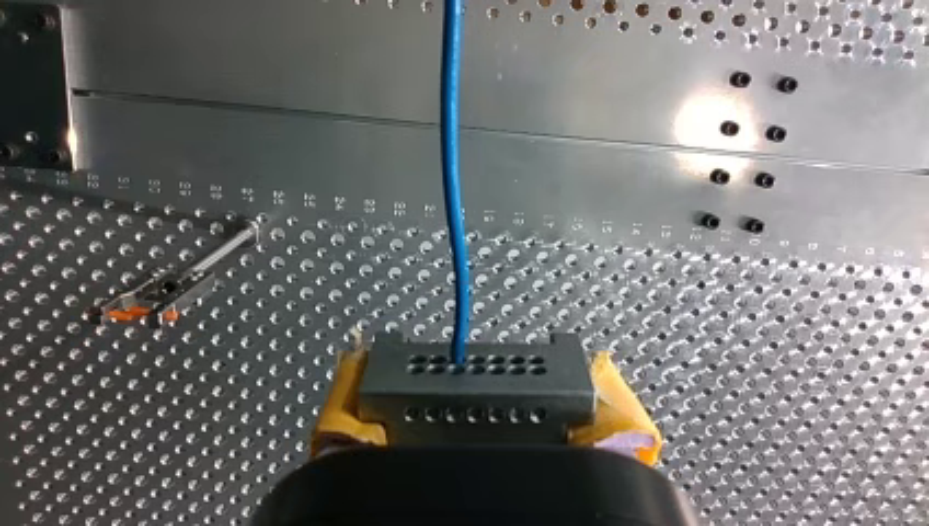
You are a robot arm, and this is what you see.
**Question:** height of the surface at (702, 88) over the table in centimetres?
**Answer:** 0.0 cm

